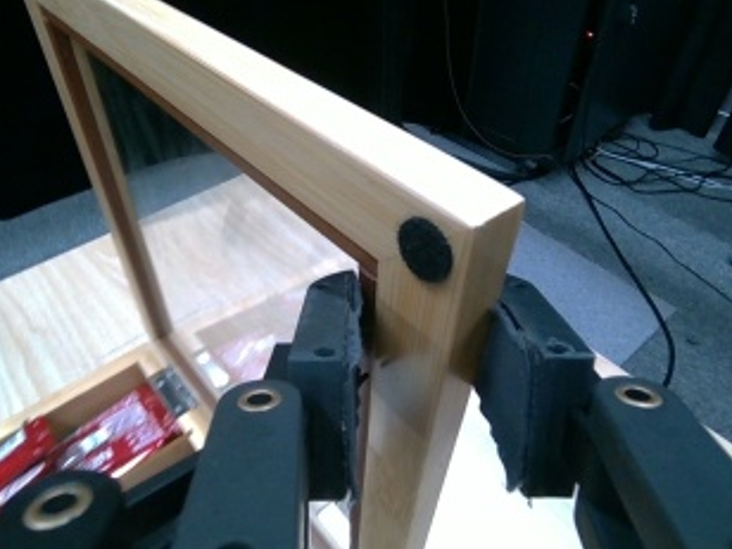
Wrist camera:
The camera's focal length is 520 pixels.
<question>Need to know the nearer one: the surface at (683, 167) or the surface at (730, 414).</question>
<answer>The surface at (730, 414)</answer>
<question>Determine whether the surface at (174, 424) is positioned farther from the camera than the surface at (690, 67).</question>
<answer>No</answer>
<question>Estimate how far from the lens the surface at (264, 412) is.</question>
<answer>6.6 cm</answer>
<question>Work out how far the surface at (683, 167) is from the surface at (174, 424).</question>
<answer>188.2 cm</answer>
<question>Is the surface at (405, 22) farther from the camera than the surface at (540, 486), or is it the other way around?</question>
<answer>The surface at (405, 22)</answer>
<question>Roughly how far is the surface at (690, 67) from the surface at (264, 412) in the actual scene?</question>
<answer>216.5 cm</answer>
